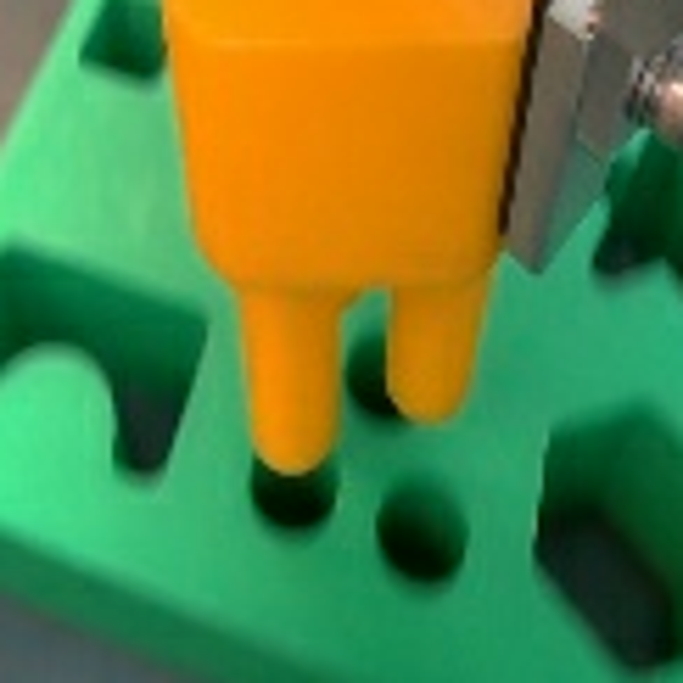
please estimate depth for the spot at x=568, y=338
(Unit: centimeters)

About 22.9 centimeters.

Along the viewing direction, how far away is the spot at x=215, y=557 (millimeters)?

About 203 millimeters.

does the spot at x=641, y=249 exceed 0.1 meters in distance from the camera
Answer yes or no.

Yes.

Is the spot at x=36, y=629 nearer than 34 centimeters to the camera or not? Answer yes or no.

Yes.

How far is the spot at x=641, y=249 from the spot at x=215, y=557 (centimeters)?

About 16.7 centimeters.

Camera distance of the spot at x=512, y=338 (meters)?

About 0.228 meters.

